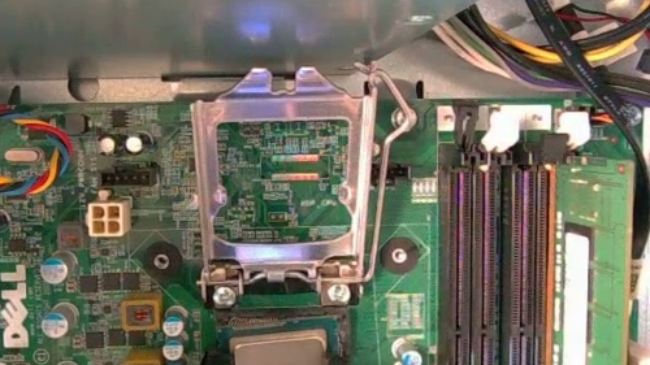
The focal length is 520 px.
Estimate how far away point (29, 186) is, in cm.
11.2
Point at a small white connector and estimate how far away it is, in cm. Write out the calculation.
Position in the image: (105, 216)
Opposite edges: (87, 213), (130, 213)
Span in the image = 130 − 87 = 43 px
Real span ≈ 1.2 cm
Depth = focal length × real span / span in the image = 520 × 1.2 / 43 = 14.5 cm
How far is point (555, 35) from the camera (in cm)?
15.0
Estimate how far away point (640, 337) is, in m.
0.167
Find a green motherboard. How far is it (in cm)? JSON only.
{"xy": [411, 313], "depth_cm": 16.7}
